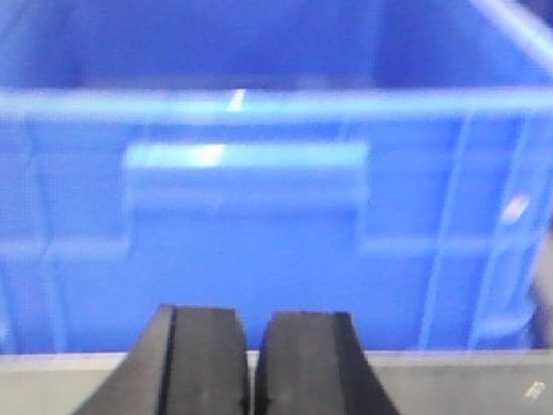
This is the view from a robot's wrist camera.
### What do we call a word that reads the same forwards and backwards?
A word that reads the same both ways is called a palindrome.

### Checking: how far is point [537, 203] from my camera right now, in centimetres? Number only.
36.0

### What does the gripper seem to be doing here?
approaching a blue bin

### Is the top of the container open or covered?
The top of the container is open.

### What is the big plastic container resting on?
a greyish surface

